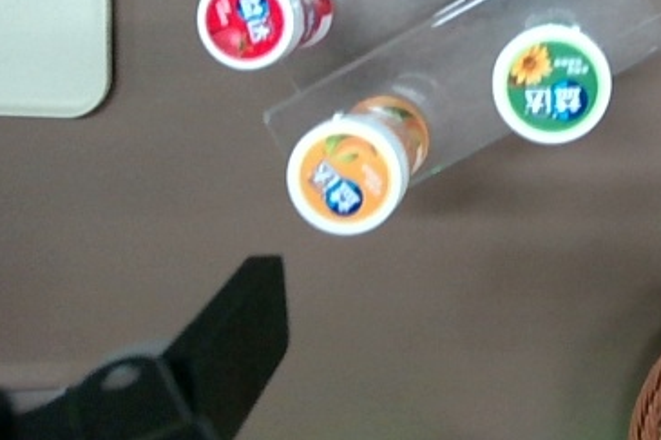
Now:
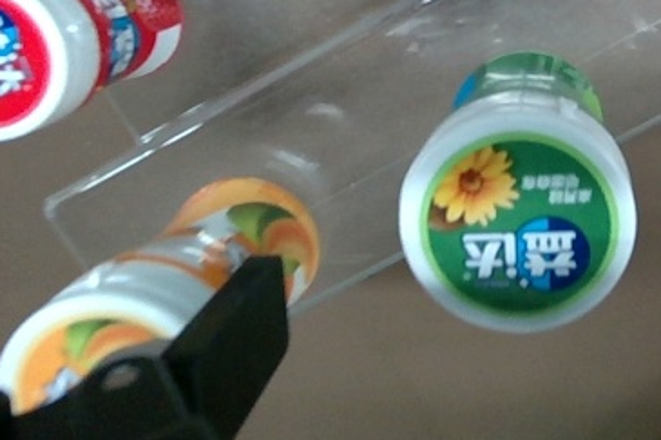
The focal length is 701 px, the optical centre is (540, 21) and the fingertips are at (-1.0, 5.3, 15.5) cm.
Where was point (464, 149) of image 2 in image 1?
[524, 48]
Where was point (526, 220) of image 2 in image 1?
[556, 82]
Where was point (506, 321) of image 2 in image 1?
[546, 135]
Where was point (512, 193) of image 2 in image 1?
[549, 68]
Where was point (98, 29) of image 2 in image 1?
[302, 8]
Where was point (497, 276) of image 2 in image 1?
[541, 112]
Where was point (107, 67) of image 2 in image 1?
[304, 32]
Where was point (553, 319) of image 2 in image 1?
[570, 134]
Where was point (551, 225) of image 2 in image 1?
[568, 84]
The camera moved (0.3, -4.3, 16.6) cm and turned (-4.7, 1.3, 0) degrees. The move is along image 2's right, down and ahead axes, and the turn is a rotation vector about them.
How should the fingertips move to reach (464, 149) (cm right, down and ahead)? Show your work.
Same point in image 1: (524, 48)
Lens distortion: small
Corrected for the turn = (524, 48) rotated by (4.7, -1.3, 0) degrees = (508, -10)
Parallax in y = -10 - 149 = -159 px
Pixels from centre = -10 - 21 = -31 px
Depth = (focal length × move down - pixels from centre × move ahead) / parallax = (701 × (-4.3) - (-31) × 16.6) / (-159) = (-3014.3 - (-514.6)) / (-159) = -2499.7 / (-159) = 15.7 cm
Right of the camera = (x - centre x) × depth / focal length = (464 - 540) × 15.7 / 701 = -1.7 cm
Down from the camera = (y - centre y) × depth / focal length = (149 - 21) × 15.7 / 701 = 2.9 cm
Offset = (right, down, depth) - fingertips = (-1.7, 2.9, 15.7) - (-1.0, 5.3, 15.5) = (-0.7, -2.4, 0.2) cm
Between the fingers? no
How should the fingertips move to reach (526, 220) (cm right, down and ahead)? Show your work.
Same point in image 1: (556, 82)
Lens distortion: small
Corrected for the turn = (556, 82) rotated by (4.7, -1.3, 0) degrees = (540, 24)
Parallax in y = 24 - 220 = -196 px
Pixels from centre = 24 - 21 = 3 px
Depth = (focal length × move down - pixels from centre × move ahead) / parallax = (701 × (-4.3) - 3 × 16.6) / (-196) = (-3014.3 - 49.8) / (-196) = -3064.1 / (-196) = 15.6 cm
Right of the camera = (x - centre x) × depth / focal length = (526 - 540) × 15.6 / 701 = -0.3 cm
Down from the camera = (y - centre y) × depth / focal length = (220 - 21) × 15.6 / 701 = 4.4 cm
Offset = (right, down, depth) - fingertips = (-0.3, 4.4, 15.6) - (-1.0, 5.3, 15.5) = (0.7, -0.9, 0.1) cm
Between the fingers? yes
